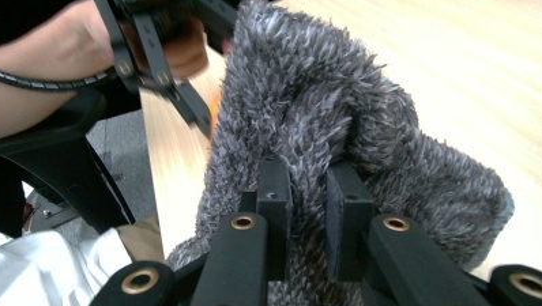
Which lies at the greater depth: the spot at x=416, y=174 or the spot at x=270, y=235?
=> spot at x=416, y=174
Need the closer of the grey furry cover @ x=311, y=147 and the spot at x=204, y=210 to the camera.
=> grey furry cover @ x=311, y=147
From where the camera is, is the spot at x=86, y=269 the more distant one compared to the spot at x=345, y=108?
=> yes
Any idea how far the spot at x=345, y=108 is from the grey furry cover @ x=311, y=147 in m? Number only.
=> 0.015
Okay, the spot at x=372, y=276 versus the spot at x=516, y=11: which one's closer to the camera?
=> spot at x=372, y=276
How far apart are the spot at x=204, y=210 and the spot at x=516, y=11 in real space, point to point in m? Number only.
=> 0.453
